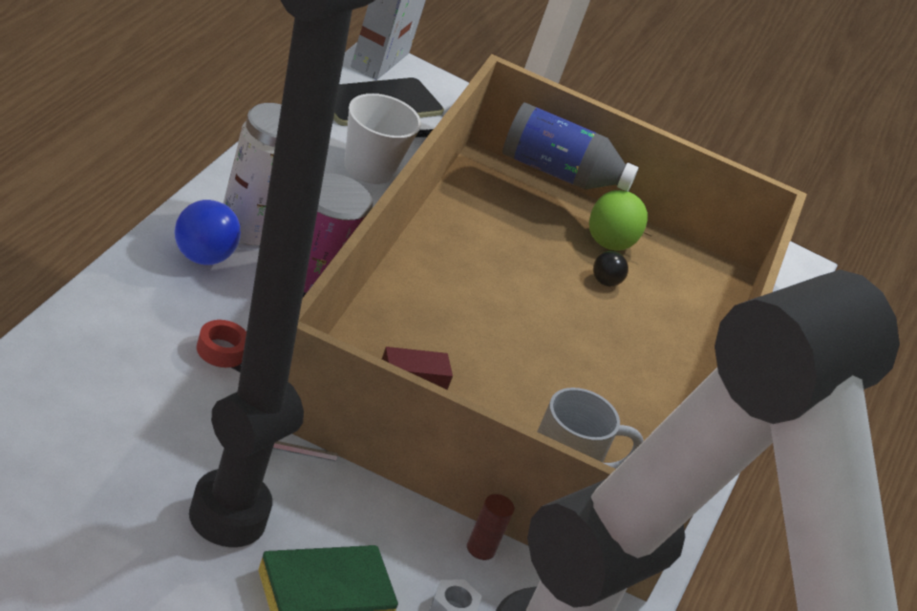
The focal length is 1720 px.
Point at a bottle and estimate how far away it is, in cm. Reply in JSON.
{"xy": [565, 151], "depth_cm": 194.1}
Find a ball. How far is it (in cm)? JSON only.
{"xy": [610, 268], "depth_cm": 190.1}
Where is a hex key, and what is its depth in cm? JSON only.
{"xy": [306, 451], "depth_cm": 158.8}
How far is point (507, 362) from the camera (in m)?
1.774
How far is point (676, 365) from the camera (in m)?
1.853
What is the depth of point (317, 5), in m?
1.183
